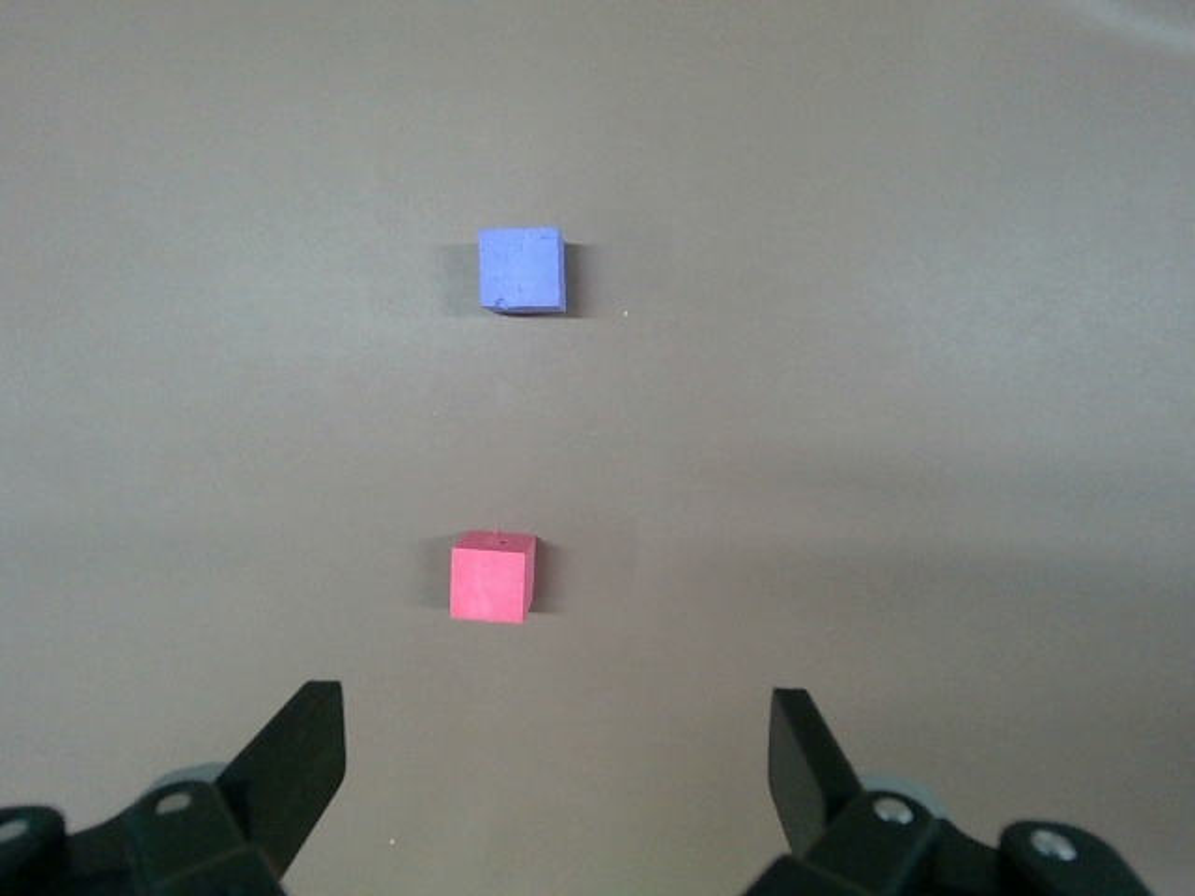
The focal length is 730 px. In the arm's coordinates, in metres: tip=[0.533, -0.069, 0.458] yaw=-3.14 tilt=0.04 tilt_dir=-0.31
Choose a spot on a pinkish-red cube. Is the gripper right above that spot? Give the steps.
Pinkish-red cube: pixel (492, 587)
Where the gripper would land: (610, 486)
Error right in the picture ≈ -0.095 m
Error up in the picture ≈ -0.073 m
Picture right, in the arm's axes = (cos(yaw), sin(yaw)) = (cos(-3.14), sin(-3.14)) = (-1.000, -0.002)
Picture up, in the arm's axes = (-sin(yaw), cos(yaw)) = (0.002, -1.000)
Move = error right × picture right + error up × picture up = -0.095 × (-1.000, -0.002) + (-0.073) × (0.002, -1.000) = (0.095, 0.073) m
Target = tip + move = (0.533, -0.069) + (0.095, 0.073) = (0.628, 0.004) m
Length of the move = √(0.095² + 0.073²) = 0.120 m
Lined up (within 0.02 m)? 0.120 ≥ 0.02, so no
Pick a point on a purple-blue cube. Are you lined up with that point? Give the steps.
Purple-blue cube: pixel (520, 256)
Where the gripper would land: (610, 486)
Error right in the picture ≈ -0.064 m
Error up in the picture ≈ 0.185 m
Picture right, in the arm's axes = (cos(yaw), sin(yaw)) = (cos(-3.14), sin(-3.14)) = (-1.000, -0.002)
Picture up, in the arm's axes = (-sin(yaw), cos(yaw)) = (0.002, -1.000)
Move = error right × picture right + error up × picture up = -0.064 × (-1.000, -0.002) + 0.185 × (0.002, -1.000) = (0.064, -0.185) m
Target = tip + move = (0.533, -0.069) + (0.064, -0.185) = (0.597, -0.254) m
Length of the move = √(0.064² + (-0.185)²) = 0.196 m
Lined up (within 0.02 m)? 0.196 ≥ 0.02, so no
